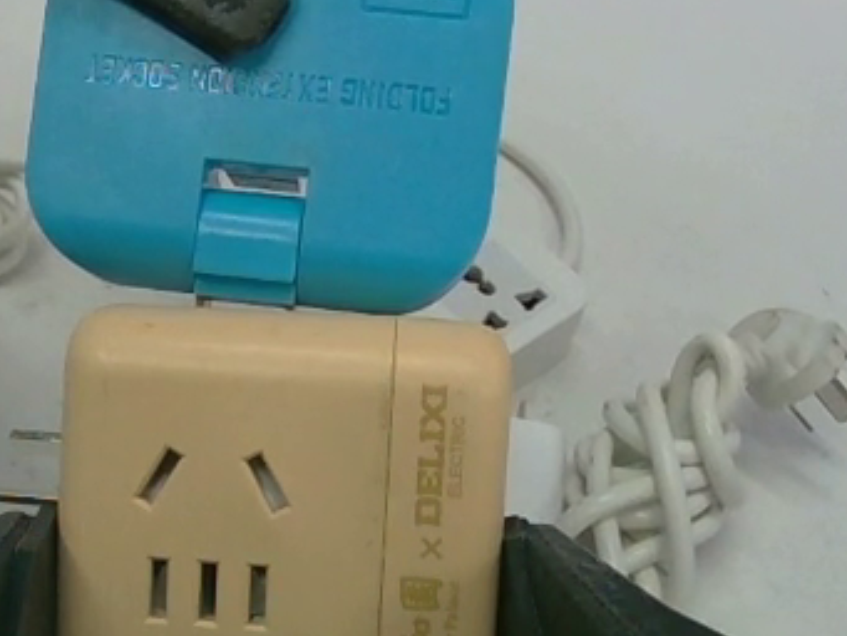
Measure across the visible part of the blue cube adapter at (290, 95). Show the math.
Physical size ≈ 6.5 cm
Endpoints: (40, 72), (500, 115)
Size in pixels = √((500 - 40)² + (115 - 72)²) = 462 px
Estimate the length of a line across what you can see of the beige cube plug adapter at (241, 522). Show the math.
Physical size ≈ 5.5 cm
Endpoints: (61, 511), (500, 540)
Size in pixels = √((500 - 61)² + (540 - 511)²) = 440 px
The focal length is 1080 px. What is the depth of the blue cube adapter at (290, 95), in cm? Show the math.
Distance = focal length × physical size / size in pixels = 1080 × 6.5 / 462 = 15.2 cm
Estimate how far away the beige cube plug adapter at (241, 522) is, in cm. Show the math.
Distance = focal length × physical size / size in pixels = 1080 × 5.5 / 440 = 13.5 cm
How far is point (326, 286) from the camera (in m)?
0.15
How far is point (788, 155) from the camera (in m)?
0.46
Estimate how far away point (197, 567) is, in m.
0.13
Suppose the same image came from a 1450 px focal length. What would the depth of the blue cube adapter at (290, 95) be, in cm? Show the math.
Distance = focal length × physical size / size in pixels = 1450 × 6.5 / 462 = 20.4 cm
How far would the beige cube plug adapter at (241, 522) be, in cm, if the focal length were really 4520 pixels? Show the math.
Distance = focal length × physical size / size in pixels = 4520 × 5.5 / 440 = 56.5 cm
